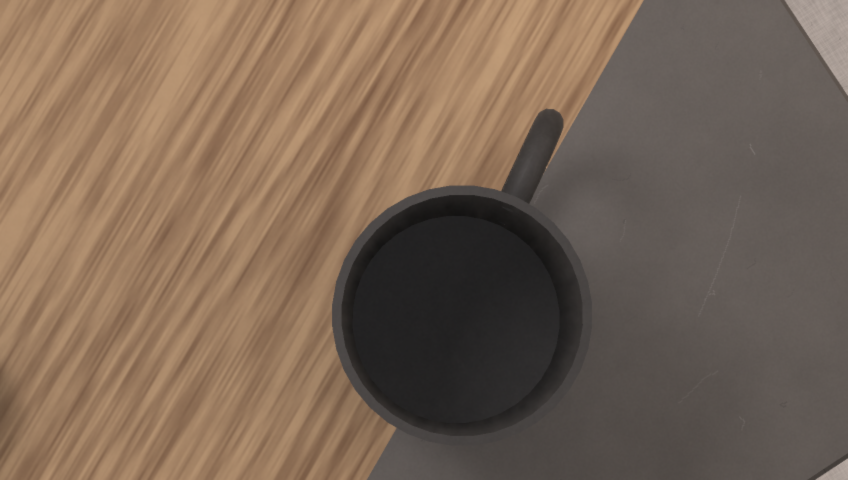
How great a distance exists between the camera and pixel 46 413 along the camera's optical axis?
72.2 centimetres

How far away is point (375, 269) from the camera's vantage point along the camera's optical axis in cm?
72.1

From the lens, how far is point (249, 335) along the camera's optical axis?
2.376 ft

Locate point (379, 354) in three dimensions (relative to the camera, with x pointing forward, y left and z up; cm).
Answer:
(72.0, 1.6, -4.2)

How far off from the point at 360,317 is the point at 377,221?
10.7cm

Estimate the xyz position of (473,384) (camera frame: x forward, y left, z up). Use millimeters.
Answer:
(719, -18, -53)

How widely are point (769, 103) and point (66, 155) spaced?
10.34 inches

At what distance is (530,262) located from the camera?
72.2 centimetres

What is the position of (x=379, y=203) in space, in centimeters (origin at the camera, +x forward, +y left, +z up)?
(72.7, 1.7, 1.4)

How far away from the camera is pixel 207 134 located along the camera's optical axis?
72.8cm

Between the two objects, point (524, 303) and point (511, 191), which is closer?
point (511, 191)

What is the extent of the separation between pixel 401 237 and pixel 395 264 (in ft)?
0.034

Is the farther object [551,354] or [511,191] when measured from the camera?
[551,354]

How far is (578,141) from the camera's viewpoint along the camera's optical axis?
0.729 meters

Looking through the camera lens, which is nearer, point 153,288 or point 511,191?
point 511,191

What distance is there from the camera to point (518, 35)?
0.730 metres

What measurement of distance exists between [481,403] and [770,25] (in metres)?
0.178

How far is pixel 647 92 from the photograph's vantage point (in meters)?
0.730

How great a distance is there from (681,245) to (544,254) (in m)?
0.063

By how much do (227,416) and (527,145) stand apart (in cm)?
16.7

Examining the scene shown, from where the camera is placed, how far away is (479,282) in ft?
2.367
